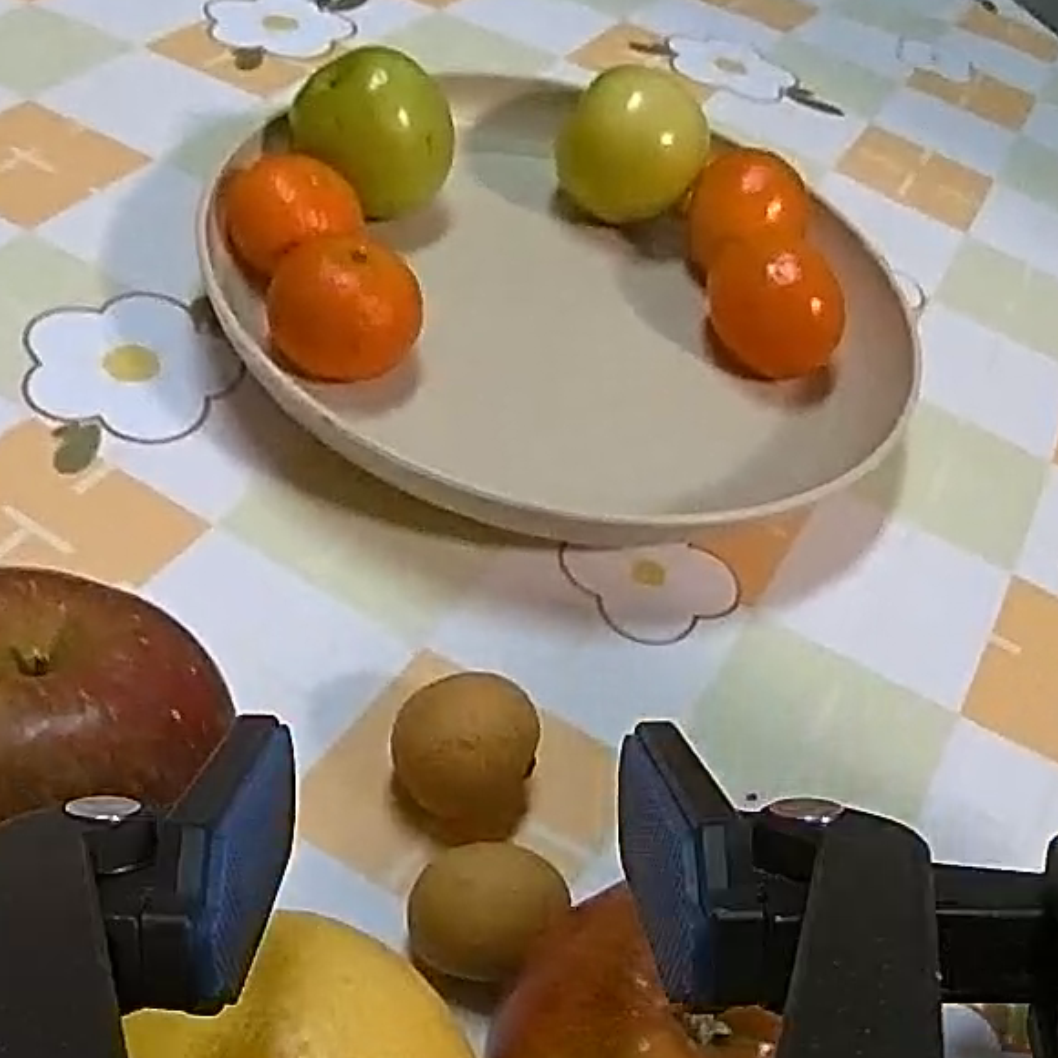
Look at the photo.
> Looking at the gripper camera image, is the green apple @ column 369, row 114 wider than 1 inch?
yes
> To get the red apple @ column 15, row 690 to the green apple @ column 369, row 114, which way does it have to go in the frame: down or up?
up
> From the camera's viewpoint, does the green apple @ column 369, row 114 sit closer or farther than the red apple @ column 15, row 690?
farther
> Imagine someone sliding the red apple @ column 15, row 690 over to the beige plate @ column 562, row 402. Right or left, in the image?
right
> Look at the red apple @ column 15, row 690. Is the beige plate @ column 562, row 402 closer to the camera than that, or farther?
farther
> To reach the red apple @ column 15, row 690, does the green apple @ column 369, row 114 need to go left or right, judging by the image?
left
> Regarding the picture, is the beige plate @ column 562, row 402 down or up from the green apple @ column 369, row 114?
down
